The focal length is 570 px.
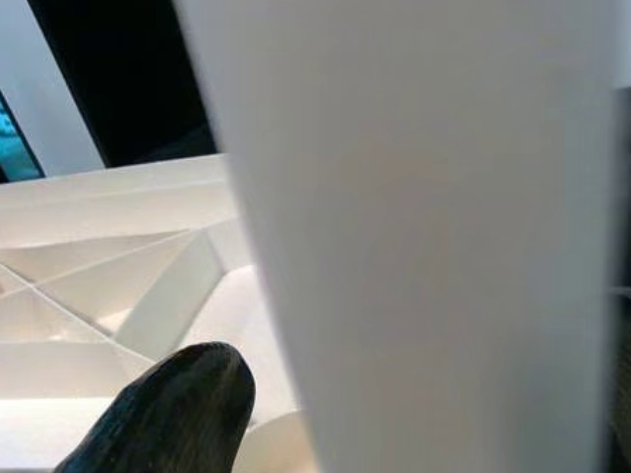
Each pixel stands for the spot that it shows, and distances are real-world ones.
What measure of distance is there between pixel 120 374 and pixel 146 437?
206 mm

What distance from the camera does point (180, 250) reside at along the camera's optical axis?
0.342m

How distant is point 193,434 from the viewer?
7.5cm

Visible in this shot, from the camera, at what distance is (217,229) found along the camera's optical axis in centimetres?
36.3

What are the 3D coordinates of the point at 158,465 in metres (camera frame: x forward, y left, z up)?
(0.067, 0.019, -0.027)

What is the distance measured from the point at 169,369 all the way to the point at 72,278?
260 millimetres

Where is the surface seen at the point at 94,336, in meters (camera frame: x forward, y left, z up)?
(0.292, 0.110, -0.050)

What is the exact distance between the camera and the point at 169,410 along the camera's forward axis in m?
0.073

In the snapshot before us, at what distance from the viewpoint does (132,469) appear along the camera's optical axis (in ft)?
0.212

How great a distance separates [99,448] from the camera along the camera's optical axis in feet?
0.216

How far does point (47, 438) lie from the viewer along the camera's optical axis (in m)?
0.243

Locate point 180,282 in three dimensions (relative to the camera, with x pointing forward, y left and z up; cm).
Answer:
(32.5, 7.5, -2.6)

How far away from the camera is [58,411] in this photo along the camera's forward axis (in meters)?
0.254

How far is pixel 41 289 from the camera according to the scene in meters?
0.313
